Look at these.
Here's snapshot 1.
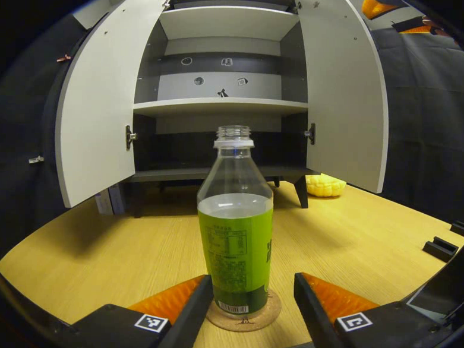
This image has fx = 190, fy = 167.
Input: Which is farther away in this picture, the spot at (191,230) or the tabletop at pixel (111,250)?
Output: the spot at (191,230)
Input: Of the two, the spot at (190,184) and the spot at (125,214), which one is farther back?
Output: the spot at (190,184)
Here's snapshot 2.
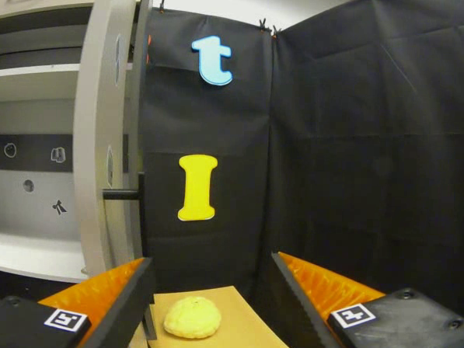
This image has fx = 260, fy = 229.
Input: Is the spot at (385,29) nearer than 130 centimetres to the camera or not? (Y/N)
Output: Y
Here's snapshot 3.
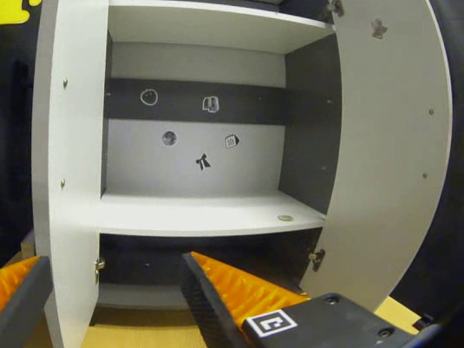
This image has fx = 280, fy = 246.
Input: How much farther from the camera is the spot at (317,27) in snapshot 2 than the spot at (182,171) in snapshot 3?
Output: 15.7 centimetres
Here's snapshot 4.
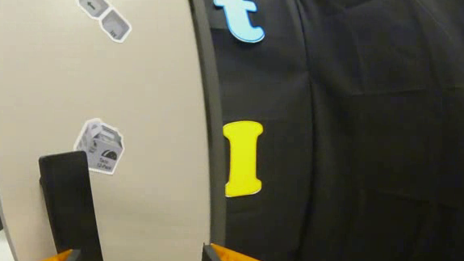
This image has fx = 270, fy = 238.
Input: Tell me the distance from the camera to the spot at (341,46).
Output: around 100.7 centimetres
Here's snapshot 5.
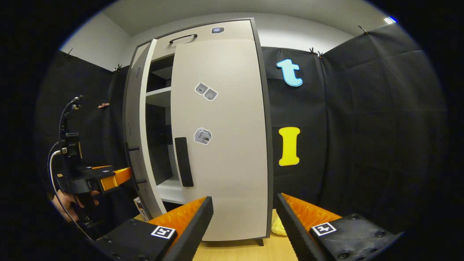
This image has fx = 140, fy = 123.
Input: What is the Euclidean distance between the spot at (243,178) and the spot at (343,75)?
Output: around 111.5 centimetres
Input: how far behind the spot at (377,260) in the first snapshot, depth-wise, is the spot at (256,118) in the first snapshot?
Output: around 43.4 centimetres
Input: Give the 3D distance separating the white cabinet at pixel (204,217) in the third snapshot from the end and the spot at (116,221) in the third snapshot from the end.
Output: around 18.3 centimetres
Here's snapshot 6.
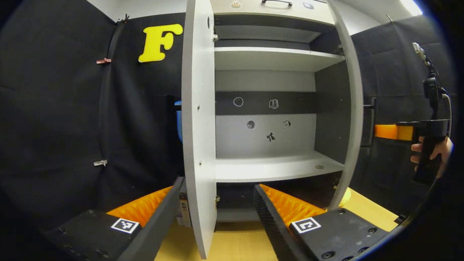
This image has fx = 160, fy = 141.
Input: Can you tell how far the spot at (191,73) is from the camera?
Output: around 20.3 centimetres
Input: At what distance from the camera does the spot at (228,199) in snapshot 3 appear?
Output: around 73.6 centimetres
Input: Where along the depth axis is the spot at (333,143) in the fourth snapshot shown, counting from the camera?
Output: around 109.9 centimetres
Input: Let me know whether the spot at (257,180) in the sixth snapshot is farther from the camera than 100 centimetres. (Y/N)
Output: N
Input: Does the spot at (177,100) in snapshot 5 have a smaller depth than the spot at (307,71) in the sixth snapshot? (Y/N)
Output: Y
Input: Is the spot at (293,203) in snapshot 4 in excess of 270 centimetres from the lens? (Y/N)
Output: N
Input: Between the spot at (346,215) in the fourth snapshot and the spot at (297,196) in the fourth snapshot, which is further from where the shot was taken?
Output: the spot at (297,196) in the fourth snapshot
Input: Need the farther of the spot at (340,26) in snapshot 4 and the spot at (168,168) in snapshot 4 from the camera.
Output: the spot at (340,26) in snapshot 4
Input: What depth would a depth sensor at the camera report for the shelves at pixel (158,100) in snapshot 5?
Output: around 54.2 centimetres
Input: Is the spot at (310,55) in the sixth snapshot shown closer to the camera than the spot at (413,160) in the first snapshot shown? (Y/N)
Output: Y
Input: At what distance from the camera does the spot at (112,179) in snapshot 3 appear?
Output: around 70.5 centimetres
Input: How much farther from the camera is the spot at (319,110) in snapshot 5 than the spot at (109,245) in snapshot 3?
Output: 31.7 centimetres
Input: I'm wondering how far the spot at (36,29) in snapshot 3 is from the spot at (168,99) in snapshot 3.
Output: around 59.1 centimetres
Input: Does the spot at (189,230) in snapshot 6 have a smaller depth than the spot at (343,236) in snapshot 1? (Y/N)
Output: N
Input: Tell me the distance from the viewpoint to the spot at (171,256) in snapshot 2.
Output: around 112.3 centimetres
